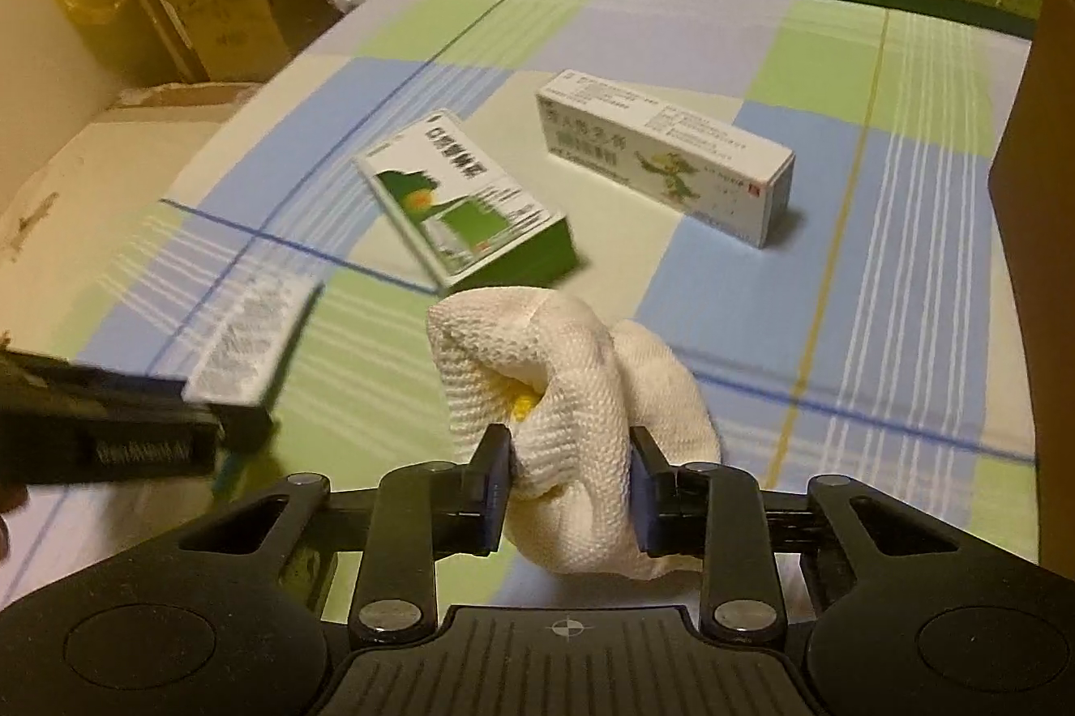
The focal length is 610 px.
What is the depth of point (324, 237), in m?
0.298
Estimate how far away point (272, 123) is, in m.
0.382
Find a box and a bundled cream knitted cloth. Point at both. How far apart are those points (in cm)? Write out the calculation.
Box: at (723, 175), depth ≈ 23.4 cm
Bundled cream knitted cloth: at (511, 351), depth ≈ 14.3 cm
Difference across the image ≈ 9.8 cm
Depth difference = 23.4 − 14.3 = 9.1 cm
Distance = √(difference across the image² + depth difference²) = √(9.8² + 9.1²) = 13.4 cm
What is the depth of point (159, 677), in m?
0.040
